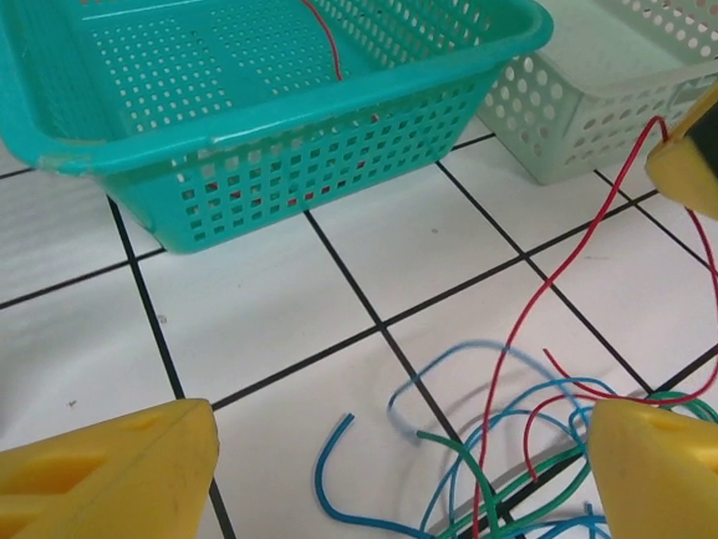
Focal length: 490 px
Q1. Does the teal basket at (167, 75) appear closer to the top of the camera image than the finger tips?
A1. Yes.

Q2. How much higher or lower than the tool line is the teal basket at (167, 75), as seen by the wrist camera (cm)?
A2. 2.1 cm up in the tool frame.

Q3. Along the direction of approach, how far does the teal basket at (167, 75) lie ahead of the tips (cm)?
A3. Still 32.3 cm.

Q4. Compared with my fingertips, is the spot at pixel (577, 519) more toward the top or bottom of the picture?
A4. The spot at pixel (577, 519) is closer to the bottom edge than the fingertips.

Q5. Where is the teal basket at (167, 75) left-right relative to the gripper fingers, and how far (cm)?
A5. It comes to 17.8 cm left.

